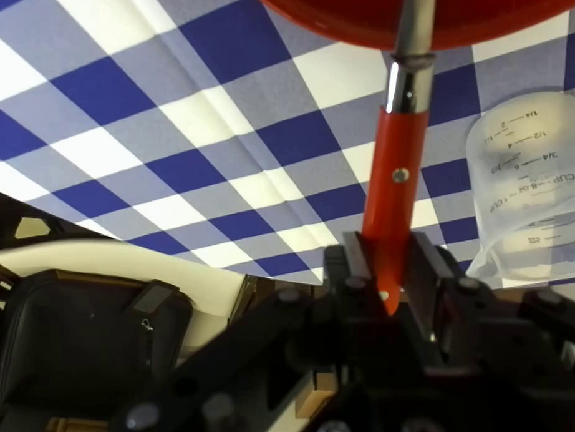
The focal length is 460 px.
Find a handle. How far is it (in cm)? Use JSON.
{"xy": [401, 127], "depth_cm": 13.8}
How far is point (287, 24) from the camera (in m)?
0.226
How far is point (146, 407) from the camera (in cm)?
8.4
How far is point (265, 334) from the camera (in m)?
0.104
